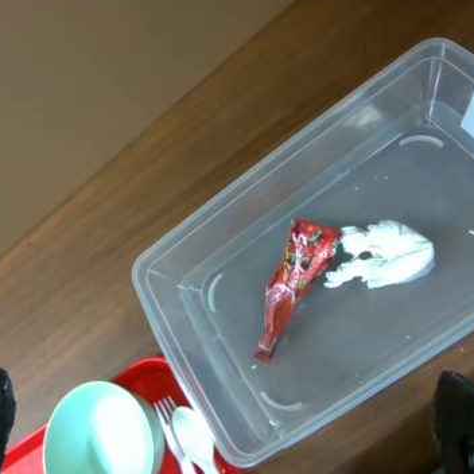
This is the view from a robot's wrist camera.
If the gripper had to move its fingertip point to the red wrapper, what x, y, z displacement in inches along the camera axes (x right, y down, z forward) would that be?
(3.3, -1.1, 12.1)
Please provide the camera-relative position of the white tissue as an (x, y, z) triple in inches, using the convention x right, y down, z forward.
(5.8, 0.5, 14.4)
